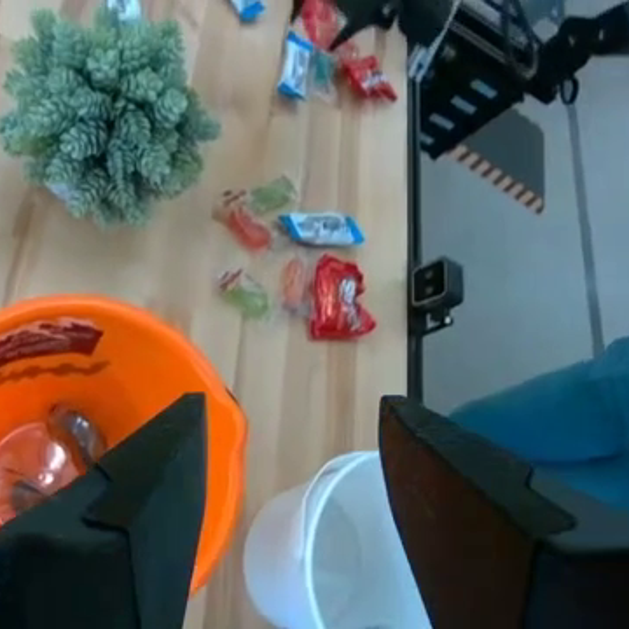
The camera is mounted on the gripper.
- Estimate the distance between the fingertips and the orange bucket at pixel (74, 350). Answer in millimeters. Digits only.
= 248
